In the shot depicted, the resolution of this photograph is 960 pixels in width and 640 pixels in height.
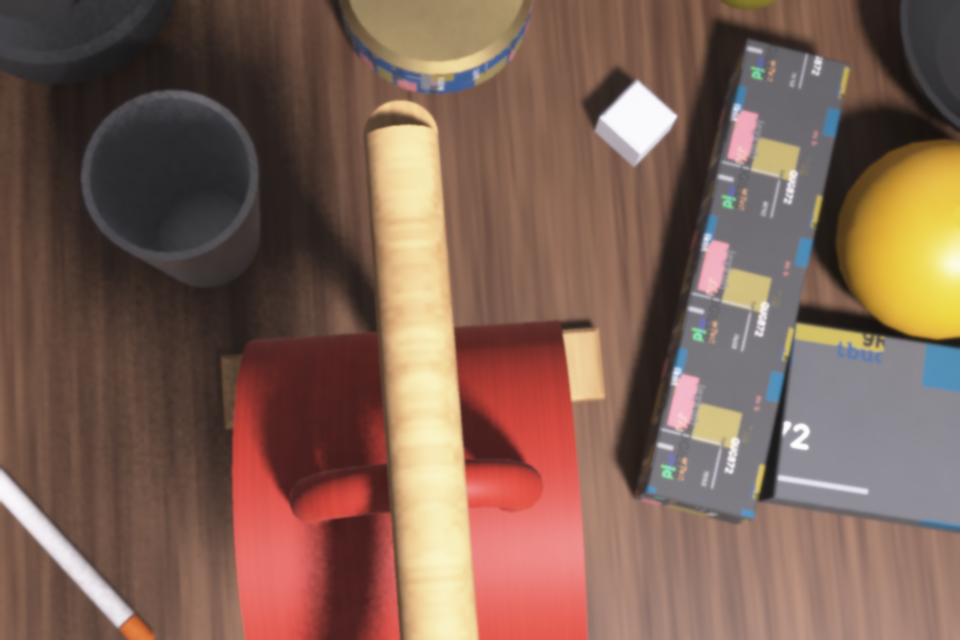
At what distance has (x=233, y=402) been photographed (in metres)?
0.658

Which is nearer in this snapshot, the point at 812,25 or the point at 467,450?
the point at 467,450

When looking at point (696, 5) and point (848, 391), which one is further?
point (696, 5)

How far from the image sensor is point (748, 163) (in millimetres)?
657

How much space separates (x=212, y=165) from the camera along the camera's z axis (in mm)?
652

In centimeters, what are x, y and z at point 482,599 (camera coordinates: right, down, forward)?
(0.1, 6.3, 35.4)

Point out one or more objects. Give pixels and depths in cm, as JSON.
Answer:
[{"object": "cup", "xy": [176, 186], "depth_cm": 66.9}, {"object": "block", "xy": [635, 123], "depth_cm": 67.3}]

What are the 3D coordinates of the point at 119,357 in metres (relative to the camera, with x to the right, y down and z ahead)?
(-0.154, 0.016, 0.671)

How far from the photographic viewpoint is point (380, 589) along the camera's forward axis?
35.3 cm

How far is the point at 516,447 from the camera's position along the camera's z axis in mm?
354

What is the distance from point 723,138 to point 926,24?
0.114m

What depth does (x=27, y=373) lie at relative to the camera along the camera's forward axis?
0.669 meters

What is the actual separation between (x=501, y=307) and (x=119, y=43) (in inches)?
7.76

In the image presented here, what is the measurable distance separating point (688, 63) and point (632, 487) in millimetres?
191

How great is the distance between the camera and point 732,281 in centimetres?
64.8

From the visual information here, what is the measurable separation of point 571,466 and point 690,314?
11.89 inches

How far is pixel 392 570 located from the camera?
1.154ft
